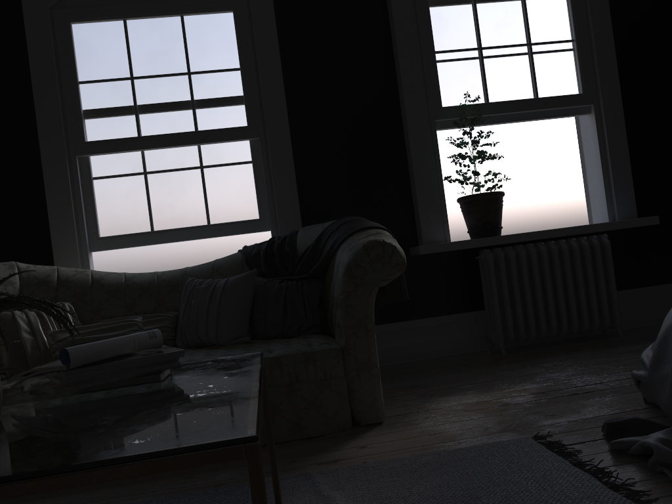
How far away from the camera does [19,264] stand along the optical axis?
375cm

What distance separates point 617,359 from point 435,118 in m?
2.25

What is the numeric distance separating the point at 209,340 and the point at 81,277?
1051 millimetres

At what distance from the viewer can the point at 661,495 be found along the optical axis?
5.85 feet

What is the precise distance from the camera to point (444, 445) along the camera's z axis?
99.2 inches

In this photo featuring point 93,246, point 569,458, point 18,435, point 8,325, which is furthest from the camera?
point 93,246

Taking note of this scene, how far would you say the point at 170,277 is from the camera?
391 centimetres

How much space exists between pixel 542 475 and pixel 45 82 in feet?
13.8

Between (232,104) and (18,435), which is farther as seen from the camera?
(232,104)

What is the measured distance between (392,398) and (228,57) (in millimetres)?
2862

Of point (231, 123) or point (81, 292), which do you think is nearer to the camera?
point (81, 292)

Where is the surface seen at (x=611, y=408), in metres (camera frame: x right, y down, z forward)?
(1.30, 0.68, 2.74)

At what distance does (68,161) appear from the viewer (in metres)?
4.33

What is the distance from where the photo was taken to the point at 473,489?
1992mm

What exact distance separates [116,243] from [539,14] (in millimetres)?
3877

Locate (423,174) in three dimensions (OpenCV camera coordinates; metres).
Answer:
(0.70, -0.71, 4.62)

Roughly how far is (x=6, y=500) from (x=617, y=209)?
4.63 metres

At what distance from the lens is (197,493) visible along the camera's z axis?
90.5 inches

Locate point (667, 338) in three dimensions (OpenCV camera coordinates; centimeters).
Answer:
(137, 31, 240)

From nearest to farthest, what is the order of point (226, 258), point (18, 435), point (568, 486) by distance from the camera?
point (18, 435), point (568, 486), point (226, 258)

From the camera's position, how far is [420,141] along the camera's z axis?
15.2ft

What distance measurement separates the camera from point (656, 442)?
193cm
